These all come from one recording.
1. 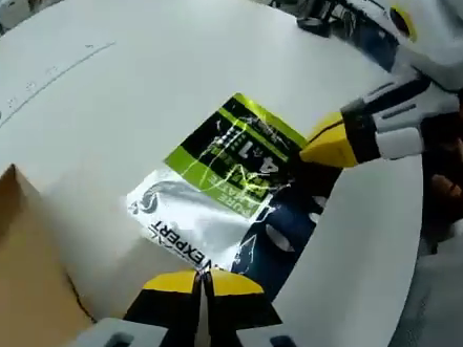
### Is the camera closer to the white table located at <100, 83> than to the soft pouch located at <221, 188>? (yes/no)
No

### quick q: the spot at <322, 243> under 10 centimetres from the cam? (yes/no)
No

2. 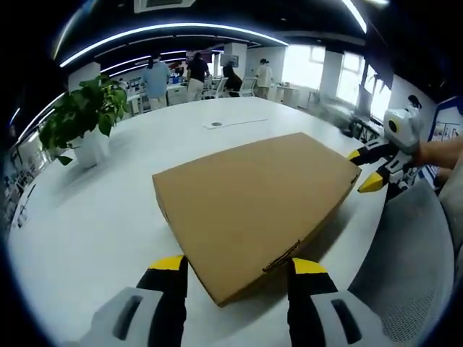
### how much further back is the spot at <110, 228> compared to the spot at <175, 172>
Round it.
Looks like 4 centimetres.

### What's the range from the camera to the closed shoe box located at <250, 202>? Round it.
Close to 13 centimetres.

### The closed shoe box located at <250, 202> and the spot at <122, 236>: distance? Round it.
That's roughly 22 centimetres.

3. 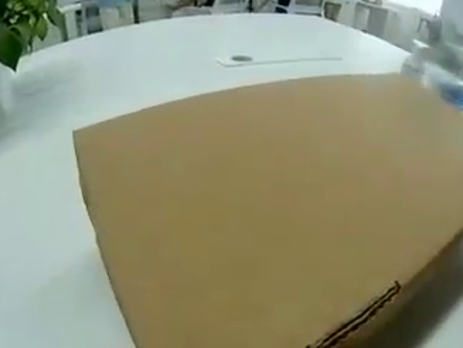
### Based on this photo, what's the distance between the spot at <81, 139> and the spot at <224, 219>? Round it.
9 centimetres or so.

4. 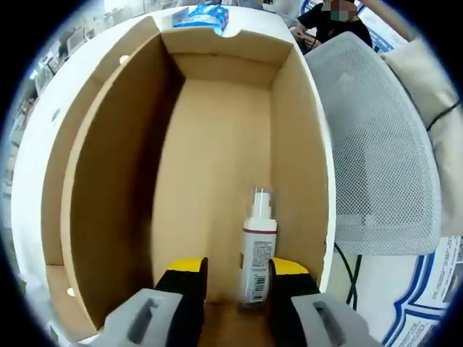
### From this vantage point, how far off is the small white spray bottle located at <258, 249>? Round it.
Approximately 12 centimetres.

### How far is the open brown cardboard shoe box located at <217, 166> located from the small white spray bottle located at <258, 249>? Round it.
Straight line: 9 centimetres.

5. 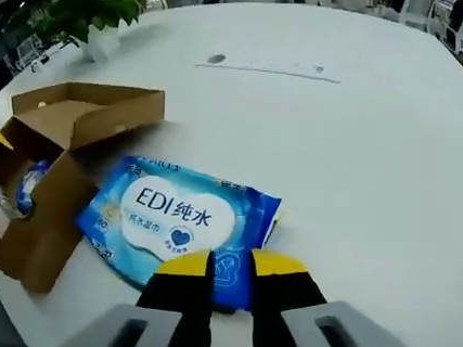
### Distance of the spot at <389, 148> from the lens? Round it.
About 24 centimetres from the camera.

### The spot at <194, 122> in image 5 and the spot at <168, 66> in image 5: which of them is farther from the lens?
the spot at <168, 66> in image 5

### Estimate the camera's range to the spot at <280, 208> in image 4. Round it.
The spot at <280, 208> in image 4 sits about 13 centimetres away.

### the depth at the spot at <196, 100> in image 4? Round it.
I'd estimate 17 centimetres.

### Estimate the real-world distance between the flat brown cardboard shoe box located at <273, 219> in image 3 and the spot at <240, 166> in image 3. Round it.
That's roughly 3 centimetres.

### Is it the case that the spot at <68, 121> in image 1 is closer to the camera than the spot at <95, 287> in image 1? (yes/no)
No

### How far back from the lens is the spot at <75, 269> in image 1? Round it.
It's roughly 14 centimetres from the lens.

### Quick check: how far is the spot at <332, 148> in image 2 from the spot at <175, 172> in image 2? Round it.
Straight line: 55 centimetres.

